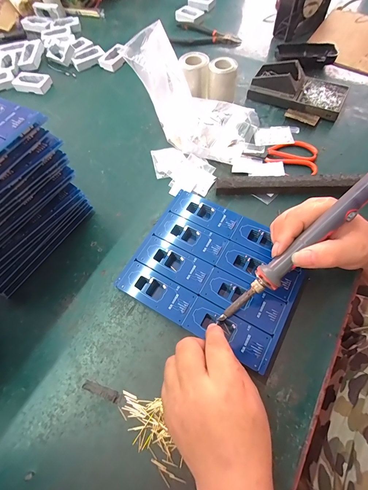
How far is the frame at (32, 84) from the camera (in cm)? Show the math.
Edges: (12, 80), (51, 86)
Physical span ≈ 8.0 cm
Span in pixels = √((51 - 12)² + (86 - 80)²) = 39 px
Focal length ≈ 260 px
Distance = focal length × physical span / span in pixels = 260 × 8.0 / 39 = 53.3 cm
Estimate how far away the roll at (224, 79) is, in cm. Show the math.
Edges: (224, 56), (219, 101)
Physical span ≈ 7.8 cm
Span in pixels = √((224 - 219)² + (101 - 56)²) = 45 px
Distance = focal length × physical span / span in pixels = 260 × 7.8 / 45 = 45.1 cm
